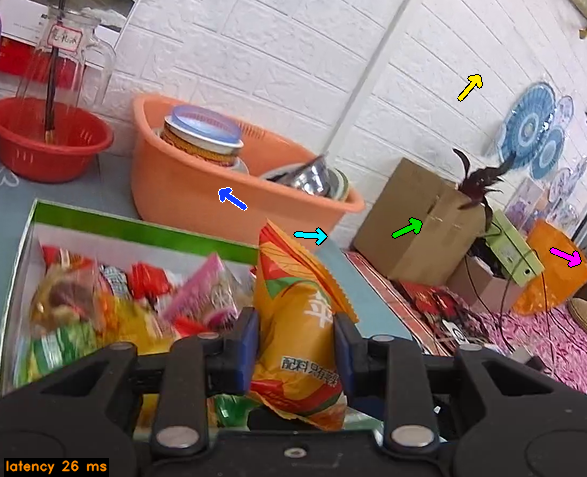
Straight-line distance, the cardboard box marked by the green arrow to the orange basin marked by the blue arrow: 20.0 inches.
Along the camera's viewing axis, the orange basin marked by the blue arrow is 16.2 inches out.
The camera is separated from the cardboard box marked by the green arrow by 31.2 inches.
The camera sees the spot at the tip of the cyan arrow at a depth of 20.8 inches.
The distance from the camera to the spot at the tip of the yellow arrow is 31.8 inches.
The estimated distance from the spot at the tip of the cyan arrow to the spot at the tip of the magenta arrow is 40.5 inches.
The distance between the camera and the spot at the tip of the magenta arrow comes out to 41.4 inches.
